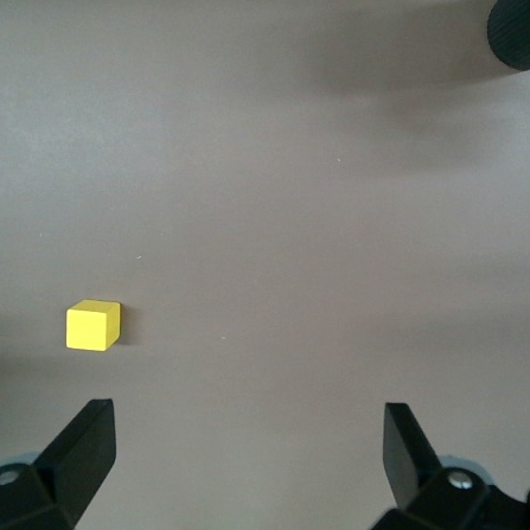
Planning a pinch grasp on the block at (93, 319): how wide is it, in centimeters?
Close to 6.2 cm.
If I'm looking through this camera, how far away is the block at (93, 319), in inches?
The camera is 21.7 in from the block at (93, 319).
